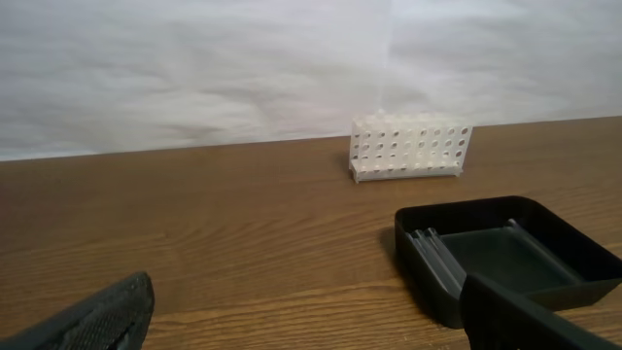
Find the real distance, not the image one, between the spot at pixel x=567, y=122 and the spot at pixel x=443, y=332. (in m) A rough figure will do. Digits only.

0.73

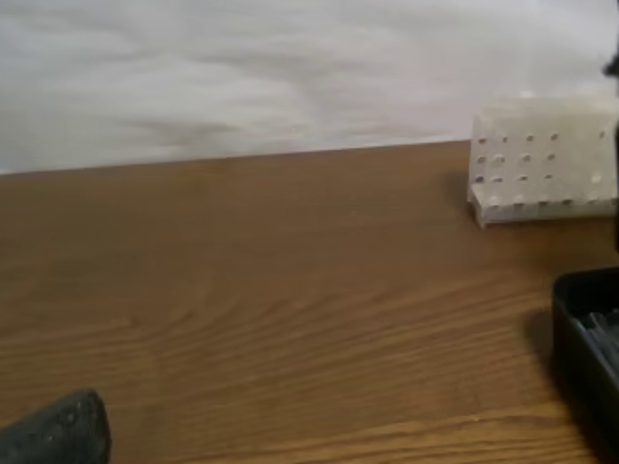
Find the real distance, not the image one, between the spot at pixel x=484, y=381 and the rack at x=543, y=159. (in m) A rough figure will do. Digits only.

0.21

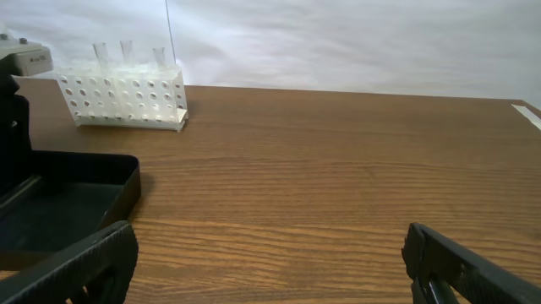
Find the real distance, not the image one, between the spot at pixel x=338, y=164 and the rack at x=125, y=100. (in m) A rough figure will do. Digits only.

0.34

